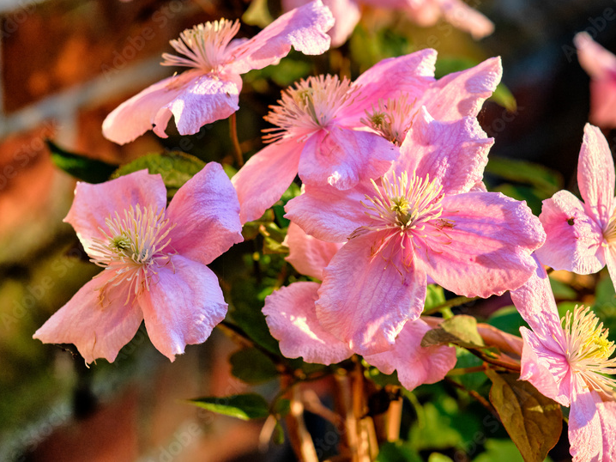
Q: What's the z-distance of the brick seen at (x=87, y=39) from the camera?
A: 0.600 m.
